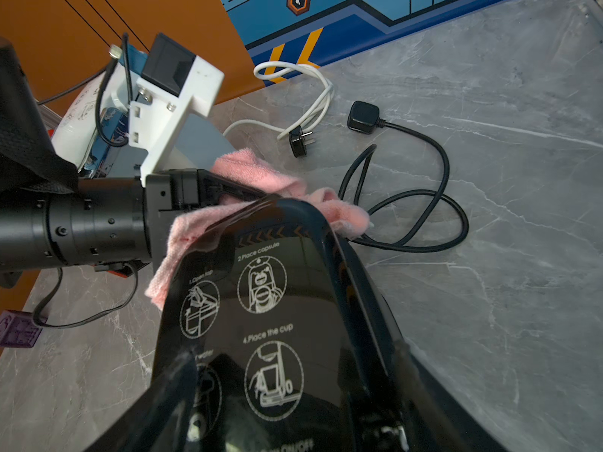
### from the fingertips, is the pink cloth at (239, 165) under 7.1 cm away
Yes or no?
no

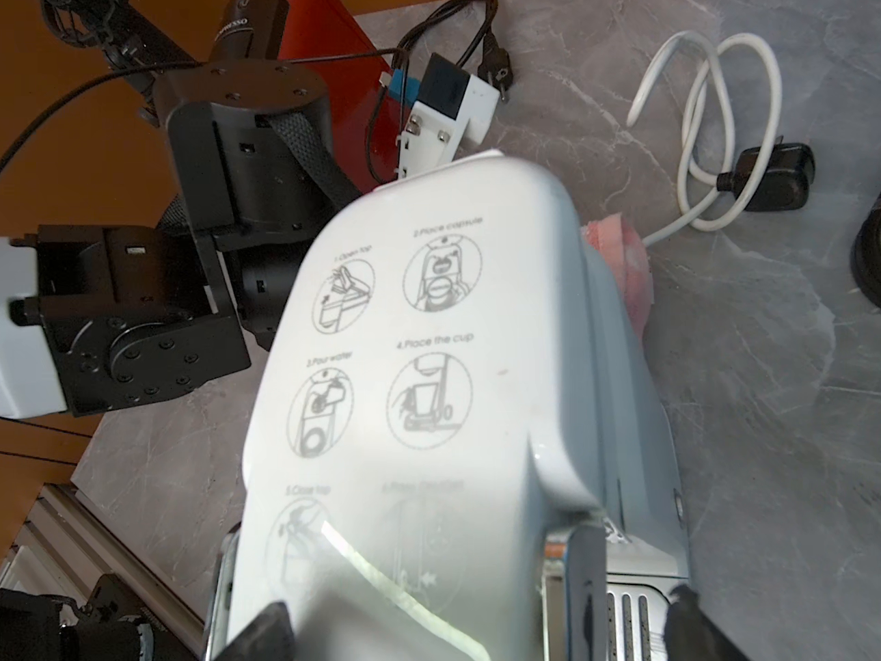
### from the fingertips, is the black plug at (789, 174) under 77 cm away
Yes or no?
yes

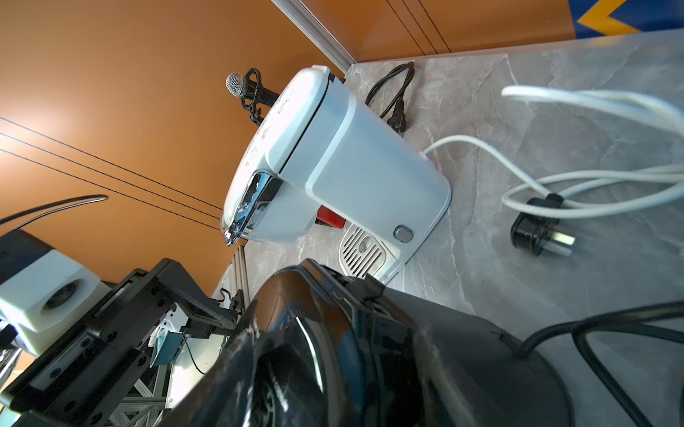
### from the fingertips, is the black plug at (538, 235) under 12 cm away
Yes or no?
no

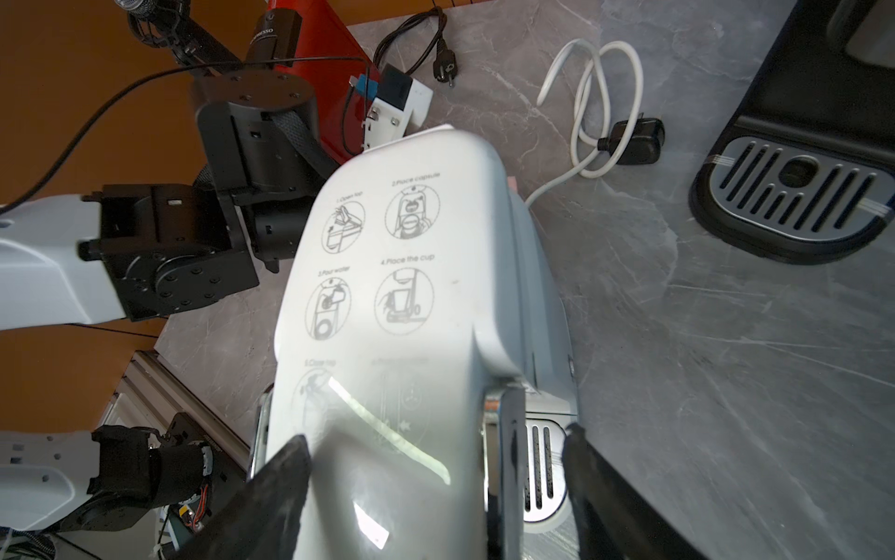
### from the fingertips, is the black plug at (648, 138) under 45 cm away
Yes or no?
yes

